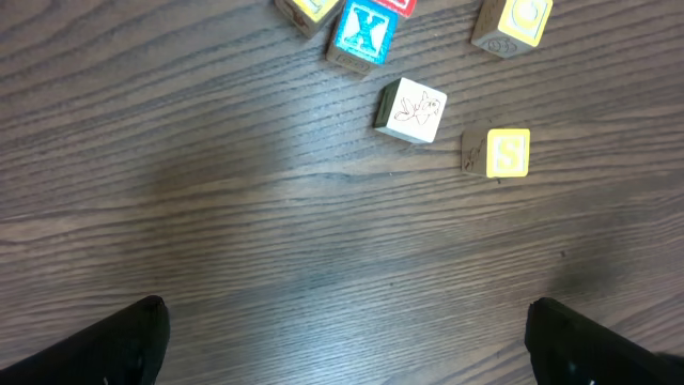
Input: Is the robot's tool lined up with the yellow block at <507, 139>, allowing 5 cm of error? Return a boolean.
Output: false
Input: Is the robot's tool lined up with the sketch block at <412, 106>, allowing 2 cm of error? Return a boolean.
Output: false
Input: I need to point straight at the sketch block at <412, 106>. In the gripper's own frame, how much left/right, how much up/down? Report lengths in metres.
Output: The in-plane displacement from the gripper axis to the sketch block at <412, 106> amounts to 0.040 m to the right and 0.029 m up.
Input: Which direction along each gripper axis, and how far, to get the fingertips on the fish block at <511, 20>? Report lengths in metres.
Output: Using the gripper's own axes, the move from the fingertips to the fish block at <511, 20> is 0.101 m to the right, 0.074 m up and 0.159 m forward.
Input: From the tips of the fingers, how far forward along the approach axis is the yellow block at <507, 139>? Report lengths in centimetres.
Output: Something like 13.7 cm.
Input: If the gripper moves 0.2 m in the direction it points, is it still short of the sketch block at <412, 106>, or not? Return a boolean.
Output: false
